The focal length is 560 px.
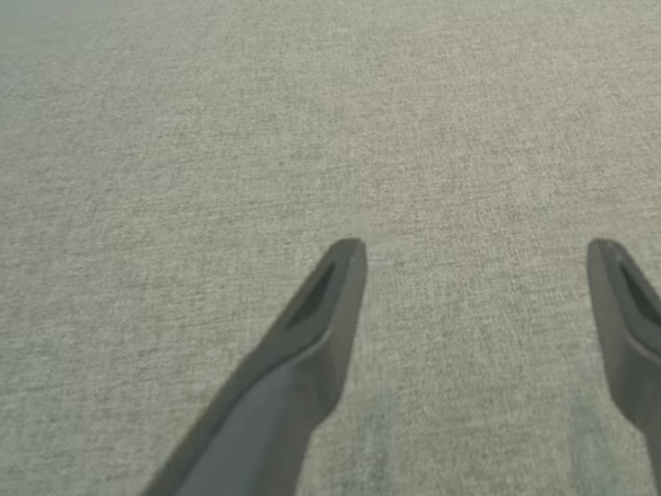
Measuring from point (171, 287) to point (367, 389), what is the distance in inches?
2.67

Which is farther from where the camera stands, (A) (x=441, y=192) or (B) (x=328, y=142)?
(B) (x=328, y=142)

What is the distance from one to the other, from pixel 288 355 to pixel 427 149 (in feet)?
0.419

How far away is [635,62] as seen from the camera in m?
0.203

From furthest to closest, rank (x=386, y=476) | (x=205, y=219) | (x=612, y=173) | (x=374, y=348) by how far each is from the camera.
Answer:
(x=205, y=219) → (x=612, y=173) → (x=374, y=348) → (x=386, y=476)

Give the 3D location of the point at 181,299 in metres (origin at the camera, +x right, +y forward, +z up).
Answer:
(-0.041, 0.168, -0.014)

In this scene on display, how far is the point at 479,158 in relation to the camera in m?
0.182

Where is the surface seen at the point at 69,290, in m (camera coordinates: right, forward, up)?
(-0.074, 0.179, -0.012)

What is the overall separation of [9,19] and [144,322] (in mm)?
271

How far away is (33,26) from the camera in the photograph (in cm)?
33.2

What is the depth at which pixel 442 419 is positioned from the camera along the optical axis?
0.129 m

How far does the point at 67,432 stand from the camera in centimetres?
14.9

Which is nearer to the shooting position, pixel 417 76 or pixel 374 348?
pixel 374 348

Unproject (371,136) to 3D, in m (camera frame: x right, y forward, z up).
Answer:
(0.015, 0.201, 0.041)

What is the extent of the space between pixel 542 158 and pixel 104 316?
14.2 centimetres

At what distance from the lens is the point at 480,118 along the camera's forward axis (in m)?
0.197

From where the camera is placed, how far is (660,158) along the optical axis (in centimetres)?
16.5

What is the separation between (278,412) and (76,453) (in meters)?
0.091

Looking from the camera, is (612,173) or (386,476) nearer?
(386,476)

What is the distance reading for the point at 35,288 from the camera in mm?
182

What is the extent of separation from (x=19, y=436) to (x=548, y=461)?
4.99 inches

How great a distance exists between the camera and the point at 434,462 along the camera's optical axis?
12.3cm

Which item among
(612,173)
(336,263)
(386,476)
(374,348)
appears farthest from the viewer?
(612,173)
